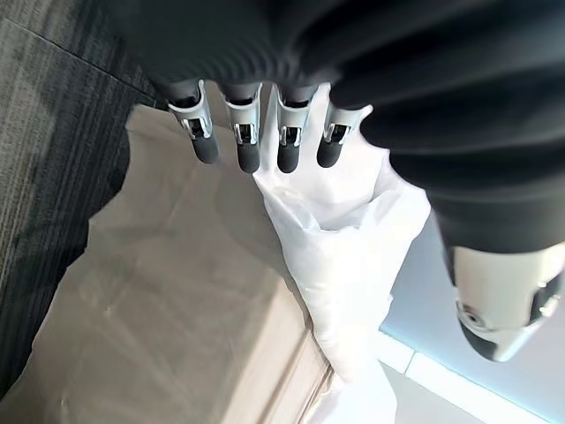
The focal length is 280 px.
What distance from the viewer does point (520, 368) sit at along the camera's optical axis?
130.6 cm

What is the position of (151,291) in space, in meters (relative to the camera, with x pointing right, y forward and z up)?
(-0.195, 0.395, -0.090)

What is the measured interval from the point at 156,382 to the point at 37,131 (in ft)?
1.649

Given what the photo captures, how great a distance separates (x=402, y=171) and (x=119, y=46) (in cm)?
70.4

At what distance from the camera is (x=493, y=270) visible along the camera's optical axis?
74 mm

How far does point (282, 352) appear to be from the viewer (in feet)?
1.312

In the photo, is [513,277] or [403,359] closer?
[513,277]

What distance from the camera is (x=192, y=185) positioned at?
38.0 centimetres

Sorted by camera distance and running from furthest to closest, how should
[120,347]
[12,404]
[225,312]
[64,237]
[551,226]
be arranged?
[64,237] > [12,404] > [120,347] > [225,312] > [551,226]

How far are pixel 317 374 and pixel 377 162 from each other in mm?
432

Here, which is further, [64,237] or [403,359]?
[403,359]

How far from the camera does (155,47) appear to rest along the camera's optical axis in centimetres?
6.3

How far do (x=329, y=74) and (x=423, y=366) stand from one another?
1.852 meters

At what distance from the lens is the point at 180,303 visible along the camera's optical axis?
1.232 ft

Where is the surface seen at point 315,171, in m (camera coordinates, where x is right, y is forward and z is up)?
(0.030, 0.303, 0.062)

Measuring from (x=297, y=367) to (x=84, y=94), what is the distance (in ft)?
2.142

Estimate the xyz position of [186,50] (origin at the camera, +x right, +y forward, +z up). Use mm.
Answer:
(-23, 63, 41)

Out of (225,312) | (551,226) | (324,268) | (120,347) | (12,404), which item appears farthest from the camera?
(12,404)

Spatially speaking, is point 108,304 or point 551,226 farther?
point 108,304

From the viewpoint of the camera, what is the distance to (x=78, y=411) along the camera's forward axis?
1.367ft

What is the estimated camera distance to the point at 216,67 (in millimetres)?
68

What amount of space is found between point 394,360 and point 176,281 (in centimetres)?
159.8

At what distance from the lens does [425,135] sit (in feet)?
0.197
